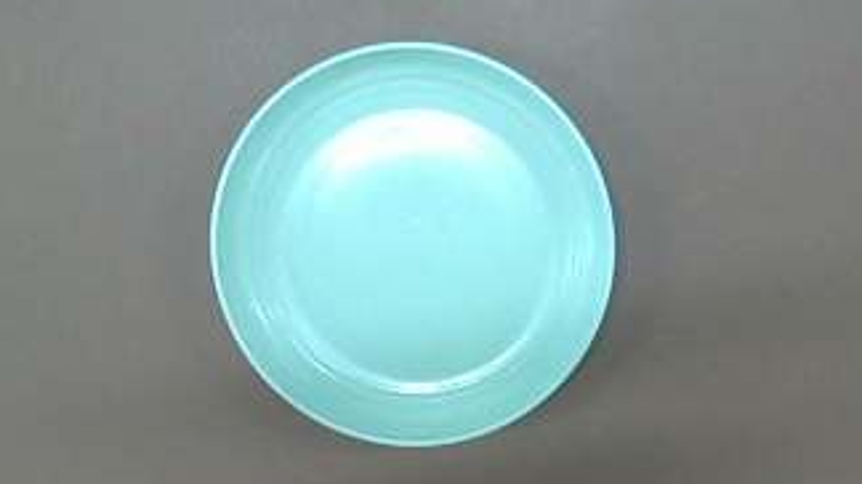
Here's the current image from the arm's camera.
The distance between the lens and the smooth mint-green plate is 52.2 cm.
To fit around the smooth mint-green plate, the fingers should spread 19.7 cm.
